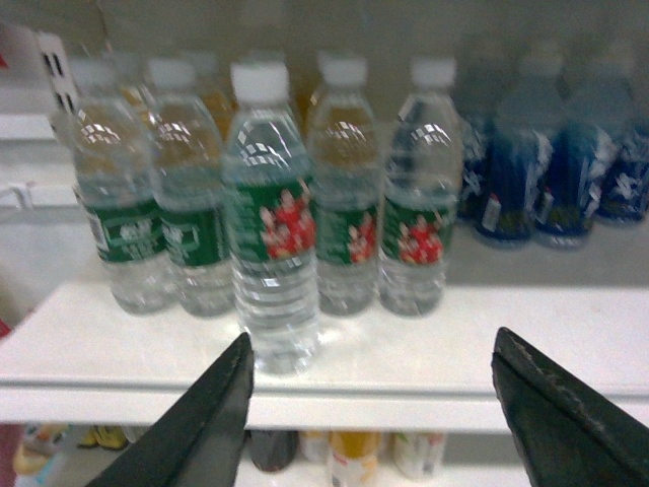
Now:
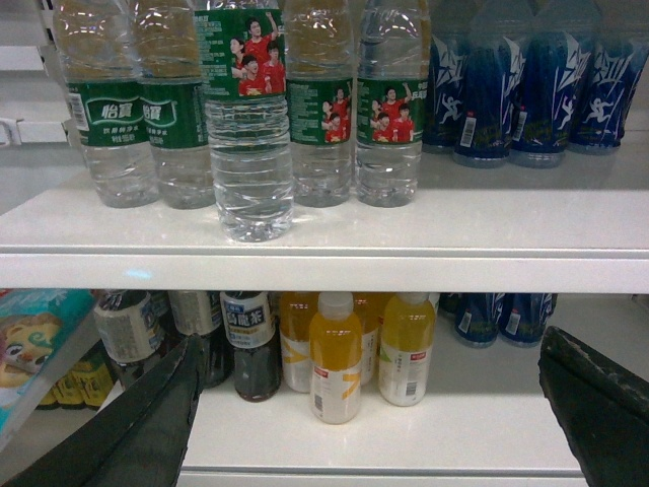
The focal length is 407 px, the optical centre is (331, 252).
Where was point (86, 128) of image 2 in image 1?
[104, 246]
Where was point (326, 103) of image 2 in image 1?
[352, 228]
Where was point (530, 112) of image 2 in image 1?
[556, 196]
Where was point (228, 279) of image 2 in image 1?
[253, 414]
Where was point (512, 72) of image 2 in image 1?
[539, 161]
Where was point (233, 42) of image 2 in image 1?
[263, 209]
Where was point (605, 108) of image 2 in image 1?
[633, 185]
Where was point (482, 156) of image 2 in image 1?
[506, 238]
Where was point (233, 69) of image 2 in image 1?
[262, 233]
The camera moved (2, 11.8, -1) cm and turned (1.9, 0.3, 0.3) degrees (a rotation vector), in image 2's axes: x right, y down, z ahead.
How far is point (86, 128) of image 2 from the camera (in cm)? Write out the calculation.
Match in image 1: (104, 246)
Lens distortion: small
Without the rotation = (104, 246) rotated by (-1.9, -0.3, -0.3) degrees = (101, 261)
Shift in y = 261 - 128 = 133 px
Pixels from centre = 261 - 252 = 9 px
Depth = (focal length * move down - pixels from centre * move ahead) / shift = (407 * 11.8 - 9 * (-1)) / 133 = (4802.6 - (-9)) / 133 = 4811.6 / 133 = 36.2 cm
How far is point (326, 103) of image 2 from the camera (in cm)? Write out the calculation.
Match in image 1: (352, 228)
Lens distortion: small
Without the rotation = (352, 228) rotated by (-1.9, -0.3, -0.3) degrees = (350, 241)
Shift in y = 241 - 103 = 138 px
Pixels from centre = 241 - 252 = -11 px
Depth = (focal length * move down - pixels from centre * move ahead) / shift = (407 * 11.8 - (-11) * (-1)) / 138 = (4802.6 - 11) / 138 = 4791.6 / 138 = 34.7 cm
